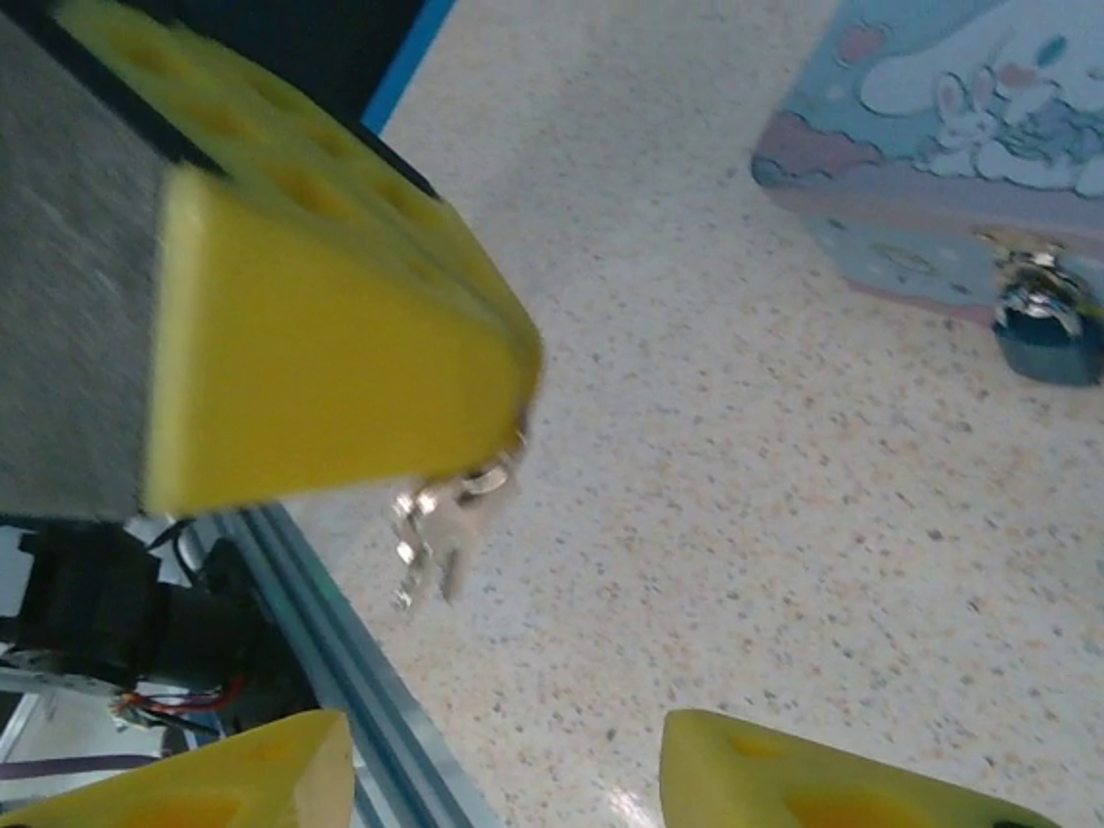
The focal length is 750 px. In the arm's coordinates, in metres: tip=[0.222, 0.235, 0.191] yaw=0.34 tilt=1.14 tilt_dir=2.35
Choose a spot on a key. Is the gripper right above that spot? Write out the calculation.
Key: at (437, 524)
Going straight down, the gripper lands at: (937, 819)
Error right in the image ≈ 0.004 m
Error up in the image ≈ 0.023 m
Image right, in the arm's axes = (cos(yaw), sin(yaw)) = (cos(0.34), sin(0.34)) = (0.943, 0.333)
Image up, in the arm's axes = (-sin(yaw), cos(yaw)) = (-0.333, 0.943)
Move = error right · image right + error up · image up = 0.004 · (0.943, 0.333) + 0.023 · (-0.333, 0.943) = (-0.004, 0.023) m
Target = tip + move = (0.222, 0.235) + (-0.004, 0.023) = (0.218, 0.258) m
Distance to move = √((-0.004)² + 0.023²) = 0.023 m
Lined up (within 0.02 m)? 0.023 ≥ 0.02, so no
